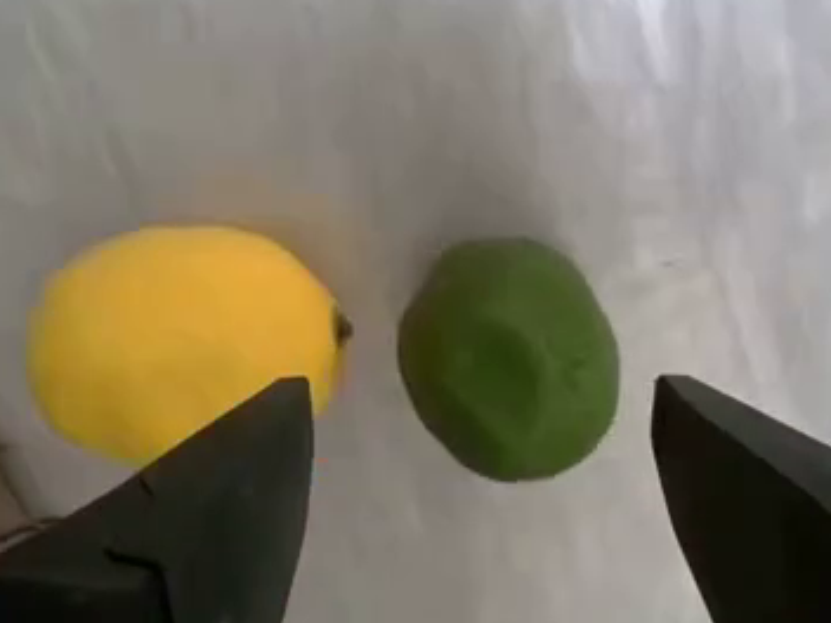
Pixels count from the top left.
If the green round were nudged slightly to the right from the camera's view, would the green round and the yellow lemon end up further apart or closer together?
=> Further apart.
To crop this photo so the green round is cut out but the yellow lemon stays in, which side should be trimmed: right or left?
=> Right.
